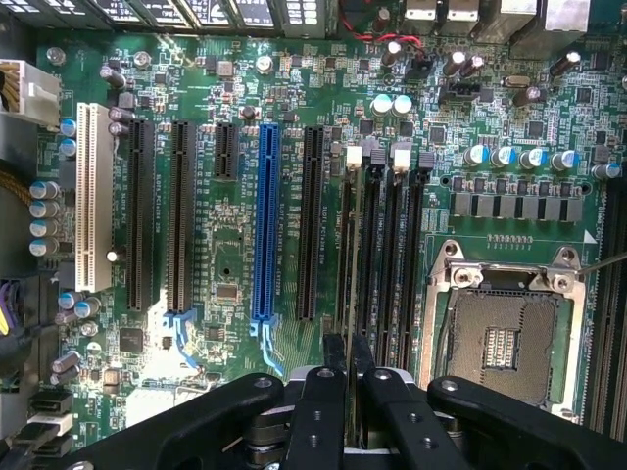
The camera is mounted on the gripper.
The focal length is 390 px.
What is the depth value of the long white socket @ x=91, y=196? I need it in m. approximately 0.172 m
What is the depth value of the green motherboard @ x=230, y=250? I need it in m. approximately 0.187 m
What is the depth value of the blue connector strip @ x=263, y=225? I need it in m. approximately 0.177 m
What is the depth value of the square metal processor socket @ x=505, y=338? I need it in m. approximately 0.185 m
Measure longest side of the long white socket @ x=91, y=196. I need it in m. approximately 0.084 m
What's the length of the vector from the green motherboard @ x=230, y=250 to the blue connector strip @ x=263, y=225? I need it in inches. approximately 0.9 in
